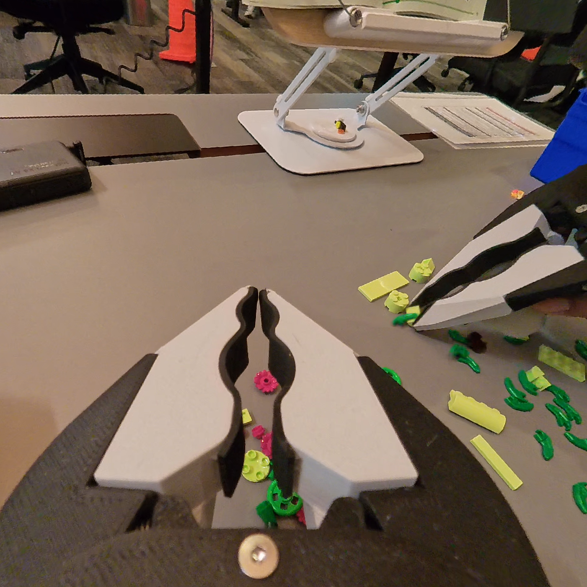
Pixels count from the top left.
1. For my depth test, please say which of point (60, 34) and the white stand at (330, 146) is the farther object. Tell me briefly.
Point (60, 34) is further.
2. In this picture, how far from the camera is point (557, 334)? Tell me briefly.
Depth: 0.304 m.
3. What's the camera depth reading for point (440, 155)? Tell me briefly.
0.527 m from the camera.
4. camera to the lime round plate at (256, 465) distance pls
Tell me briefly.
I'd estimate 0.169 m.
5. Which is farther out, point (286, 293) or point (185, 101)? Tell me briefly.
My answer is point (185, 101).
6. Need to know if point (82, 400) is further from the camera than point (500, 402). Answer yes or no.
No
